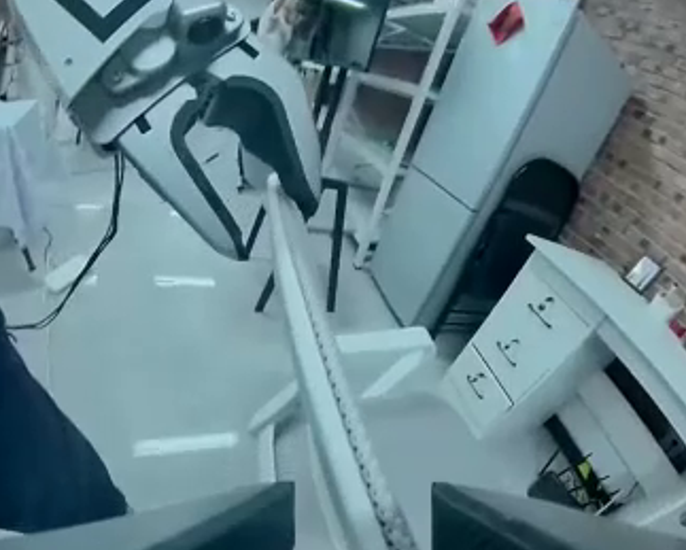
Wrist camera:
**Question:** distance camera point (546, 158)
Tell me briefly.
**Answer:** The distance from the camera to point (546, 158) is 1076 mm.

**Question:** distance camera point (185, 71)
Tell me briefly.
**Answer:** The distance from the camera to point (185, 71) is 145 mm.

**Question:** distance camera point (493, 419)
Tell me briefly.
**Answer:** The distance from the camera to point (493, 419) is 999 mm.

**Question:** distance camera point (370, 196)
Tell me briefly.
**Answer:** The distance from the camera to point (370, 196) is 2669 mm.

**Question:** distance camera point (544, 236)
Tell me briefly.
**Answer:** The distance from the camera to point (544, 236) is 1280 mm.

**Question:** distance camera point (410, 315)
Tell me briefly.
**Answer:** The distance from the camera to point (410, 315) is 1465 mm.

